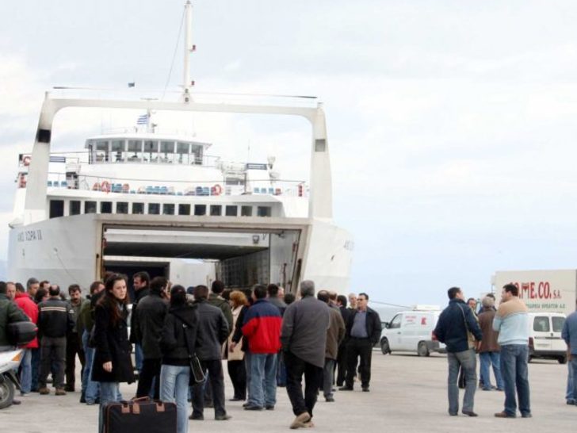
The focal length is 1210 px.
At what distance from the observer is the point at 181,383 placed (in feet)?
35.7

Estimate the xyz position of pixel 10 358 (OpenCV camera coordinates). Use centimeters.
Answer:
(-305, 155, 1324)

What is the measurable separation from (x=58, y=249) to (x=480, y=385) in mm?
13029

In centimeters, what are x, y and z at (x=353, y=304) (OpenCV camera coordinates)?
(101, 137, 1893)

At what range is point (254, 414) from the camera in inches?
536

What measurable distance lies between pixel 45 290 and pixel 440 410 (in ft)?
19.8

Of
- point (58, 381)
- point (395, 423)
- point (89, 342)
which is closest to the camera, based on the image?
point (89, 342)

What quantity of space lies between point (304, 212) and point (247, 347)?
2184 centimetres

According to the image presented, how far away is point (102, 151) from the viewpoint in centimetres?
4079

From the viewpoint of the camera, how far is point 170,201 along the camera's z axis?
117 ft

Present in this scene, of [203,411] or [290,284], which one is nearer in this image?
[203,411]

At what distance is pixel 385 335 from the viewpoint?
3743cm

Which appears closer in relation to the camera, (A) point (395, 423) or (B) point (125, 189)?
(A) point (395, 423)

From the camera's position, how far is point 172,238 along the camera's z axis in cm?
3208

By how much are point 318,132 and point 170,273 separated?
38.6 ft

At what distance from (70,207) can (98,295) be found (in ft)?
73.3

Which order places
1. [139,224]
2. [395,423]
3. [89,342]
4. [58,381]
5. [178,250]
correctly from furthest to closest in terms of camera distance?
1. [178,250]
2. [139,224]
3. [58,381]
4. [395,423]
5. [89,342]

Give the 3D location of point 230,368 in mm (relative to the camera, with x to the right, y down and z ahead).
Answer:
(-729, 1899, 15084)

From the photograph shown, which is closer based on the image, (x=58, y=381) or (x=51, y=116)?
(x=58, y=381)

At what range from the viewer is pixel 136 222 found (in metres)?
26.8

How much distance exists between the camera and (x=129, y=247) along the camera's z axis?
34820 mm

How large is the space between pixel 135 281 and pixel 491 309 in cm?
688

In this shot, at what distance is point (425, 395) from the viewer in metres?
17.9
